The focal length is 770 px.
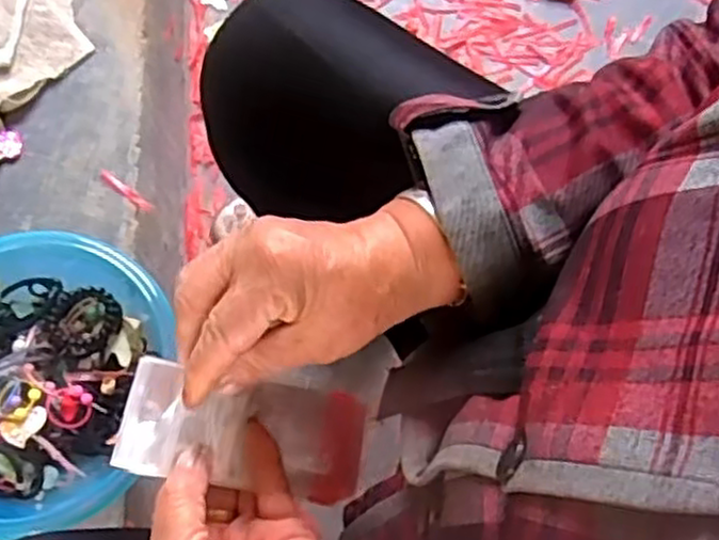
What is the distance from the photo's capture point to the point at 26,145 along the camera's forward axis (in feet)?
2.374

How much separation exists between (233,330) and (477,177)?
13.2cm

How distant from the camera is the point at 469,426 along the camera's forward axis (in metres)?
0.320

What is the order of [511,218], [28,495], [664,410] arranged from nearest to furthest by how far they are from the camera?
1. [664,410]
2. [511,218]
3. [28,495]

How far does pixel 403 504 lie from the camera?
0.374m

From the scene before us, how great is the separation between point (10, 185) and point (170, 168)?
16.9cm

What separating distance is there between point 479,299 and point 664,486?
16.0cm

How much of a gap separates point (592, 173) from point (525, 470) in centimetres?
16.0

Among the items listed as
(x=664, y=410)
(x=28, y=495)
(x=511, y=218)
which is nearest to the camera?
(x=664, y=410)

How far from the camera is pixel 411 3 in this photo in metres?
0.996

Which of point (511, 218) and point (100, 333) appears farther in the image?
point (100, 333)

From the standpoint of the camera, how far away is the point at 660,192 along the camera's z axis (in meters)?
0.274

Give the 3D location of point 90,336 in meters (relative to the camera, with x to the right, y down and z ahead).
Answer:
(-0.226, 0.056, 0.646)

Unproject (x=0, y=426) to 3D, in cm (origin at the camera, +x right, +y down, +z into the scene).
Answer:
(-27.7, 12.0, 59.5)

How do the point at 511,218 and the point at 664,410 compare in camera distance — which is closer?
the point at 664,410

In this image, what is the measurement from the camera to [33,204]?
70.0 cm

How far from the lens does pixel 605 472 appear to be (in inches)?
8.86

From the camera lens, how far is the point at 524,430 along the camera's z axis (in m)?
0.262

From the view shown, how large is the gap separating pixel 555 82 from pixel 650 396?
0.781m

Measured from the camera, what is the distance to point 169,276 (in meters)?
0.793

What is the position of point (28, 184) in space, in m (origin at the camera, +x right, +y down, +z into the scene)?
(-0.306, -0.080, 0.710)

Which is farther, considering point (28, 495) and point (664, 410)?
point (28, 495)

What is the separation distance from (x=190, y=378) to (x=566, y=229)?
0.607 ft
